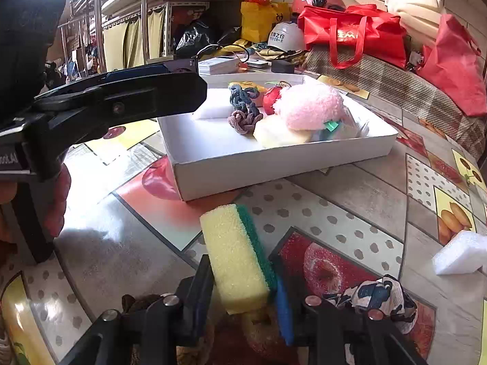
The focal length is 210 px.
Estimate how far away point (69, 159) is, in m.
0.22
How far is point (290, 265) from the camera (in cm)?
14.3
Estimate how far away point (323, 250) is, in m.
0.15
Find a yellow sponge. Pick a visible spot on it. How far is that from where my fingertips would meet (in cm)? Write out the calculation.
Where the fingertips would meet: at (243, 264), depth ≈ 12.9 cm
Yellow sponge: at (245, 277), depth ≈ 10.0 cm
Ahead = object depth - fingertip depth = 10.0 - 12.9 = -2.9 cm
Right of the fingertips ≈ 0.1 cm
Down from the fingertips ≈ -0.1 cm
Straight-line distance = √(ahead² + right² + down²) = √((-2.9)² + 0.1² + (-0.1)²) = 2.9 cm
